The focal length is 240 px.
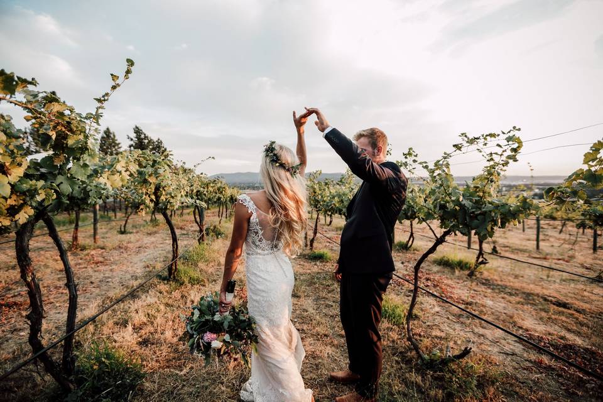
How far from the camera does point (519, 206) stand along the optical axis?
2.84 m

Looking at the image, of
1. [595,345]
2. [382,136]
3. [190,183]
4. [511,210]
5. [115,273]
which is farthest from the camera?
[190,183]

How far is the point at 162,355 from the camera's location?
3350 mm

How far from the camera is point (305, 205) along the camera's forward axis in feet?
7.84

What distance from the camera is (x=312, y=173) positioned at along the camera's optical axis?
11672 mm

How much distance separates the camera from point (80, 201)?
2807 millimetres

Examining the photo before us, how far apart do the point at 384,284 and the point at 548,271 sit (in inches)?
367

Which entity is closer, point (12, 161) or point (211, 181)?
point (12, 161)

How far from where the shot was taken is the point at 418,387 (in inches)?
112

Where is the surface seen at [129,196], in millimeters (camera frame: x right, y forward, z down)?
(-3929, 5484, -108)

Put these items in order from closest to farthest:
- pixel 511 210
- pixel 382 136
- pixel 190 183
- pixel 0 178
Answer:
1. pixel 0 178
2. pixel 382 136
3. pixel 511 210
4. pixel 190 183

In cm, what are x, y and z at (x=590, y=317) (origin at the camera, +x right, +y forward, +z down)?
(581, 482, 234)

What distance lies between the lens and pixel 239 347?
2039 mm

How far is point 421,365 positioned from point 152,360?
142 inches

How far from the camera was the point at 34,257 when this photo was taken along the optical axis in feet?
26.1

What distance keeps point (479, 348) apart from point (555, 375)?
2.64 feet

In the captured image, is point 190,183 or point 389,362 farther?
point 190,183

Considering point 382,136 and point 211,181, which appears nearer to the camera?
point 382,136

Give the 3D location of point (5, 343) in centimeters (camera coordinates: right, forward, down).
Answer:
(-461, 374, 223)

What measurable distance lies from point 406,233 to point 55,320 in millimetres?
16304

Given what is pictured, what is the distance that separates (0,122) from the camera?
5.34 feet

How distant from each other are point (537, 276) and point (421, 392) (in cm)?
753

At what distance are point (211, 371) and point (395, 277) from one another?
510 centimetres
